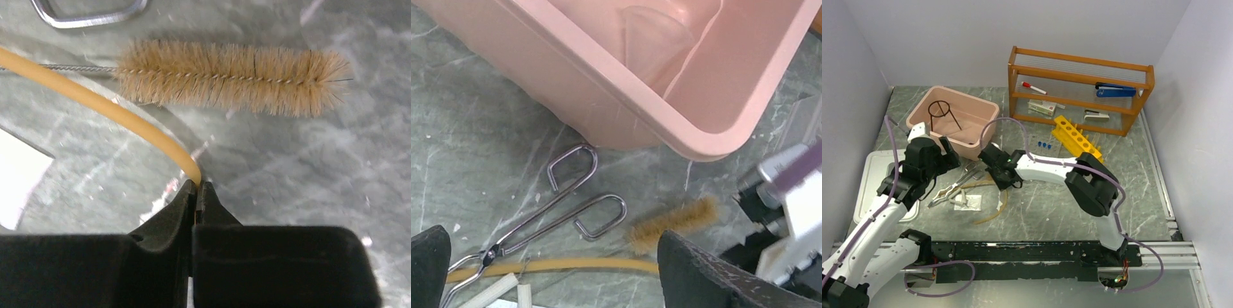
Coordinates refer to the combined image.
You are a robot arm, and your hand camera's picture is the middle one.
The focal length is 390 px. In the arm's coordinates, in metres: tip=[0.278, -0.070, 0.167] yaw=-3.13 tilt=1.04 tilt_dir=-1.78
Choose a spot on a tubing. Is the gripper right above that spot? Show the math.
Tubing: pixel (574, 264)
Where the gripper would land: (490, 232)
Error right in the image ≈ 0.071 m
Error up in the image ≈ -0.025 m
Image right, in the arm's axes = (cos(yaw), sin(yaw)) = (cos(-3.13), sin(-3.13)) = (-1.000, -0.012)
Image up, in the arm's axes = (-sin(yaw), cos(yaw)) = (0.012, -1.000)
Move = error right * image right + error up * image up = 0.071 * (-1.000, -0.012) + (-0.025) * (0.012, -1.000) = (-0.071, 0.024) m
Goal = tip + move = (0.278, -0.070) + (-0.071, 0.024) = (0.207, -0.046) m
Length of the move = sqrt((-0.071)^2 + 0.024^2) = 0.075 m
Lined up (within 0.02 m)? 0.075 >= 0.02, so no
